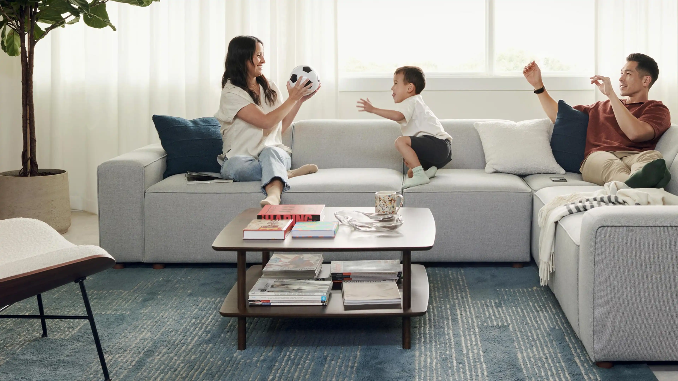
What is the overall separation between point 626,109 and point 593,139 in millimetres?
259

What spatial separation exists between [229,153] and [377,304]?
149cm

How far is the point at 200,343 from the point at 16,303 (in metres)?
0.95

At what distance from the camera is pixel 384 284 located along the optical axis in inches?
87.9

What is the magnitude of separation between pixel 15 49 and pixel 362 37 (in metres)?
2.29

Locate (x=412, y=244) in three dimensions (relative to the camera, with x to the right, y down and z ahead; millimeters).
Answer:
(233, 172, 1962)

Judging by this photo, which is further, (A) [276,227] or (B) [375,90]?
(B) [375,90]

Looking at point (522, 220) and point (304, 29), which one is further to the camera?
point (304, 29)

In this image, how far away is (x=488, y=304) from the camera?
2469mm

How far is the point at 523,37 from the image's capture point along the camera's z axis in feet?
14.3

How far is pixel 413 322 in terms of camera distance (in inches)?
90.3

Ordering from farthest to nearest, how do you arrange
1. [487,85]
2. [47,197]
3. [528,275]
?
1. [487,85]
2. [47,197]
3. [528,275]

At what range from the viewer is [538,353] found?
2004 mm

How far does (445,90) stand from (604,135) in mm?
1365

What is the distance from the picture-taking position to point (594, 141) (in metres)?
3.25

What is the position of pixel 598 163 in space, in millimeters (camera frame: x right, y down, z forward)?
(1265, -130, 3014)

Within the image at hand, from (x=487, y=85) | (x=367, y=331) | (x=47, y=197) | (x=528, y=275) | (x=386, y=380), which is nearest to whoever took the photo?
(x=386, y=380)

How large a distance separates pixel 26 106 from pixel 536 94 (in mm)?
3043

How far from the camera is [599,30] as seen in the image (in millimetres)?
4105

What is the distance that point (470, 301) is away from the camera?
8.24 feet

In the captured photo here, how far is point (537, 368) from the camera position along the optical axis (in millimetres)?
1896

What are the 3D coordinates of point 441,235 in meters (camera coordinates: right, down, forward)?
(0.49, 0.21, 2.94)
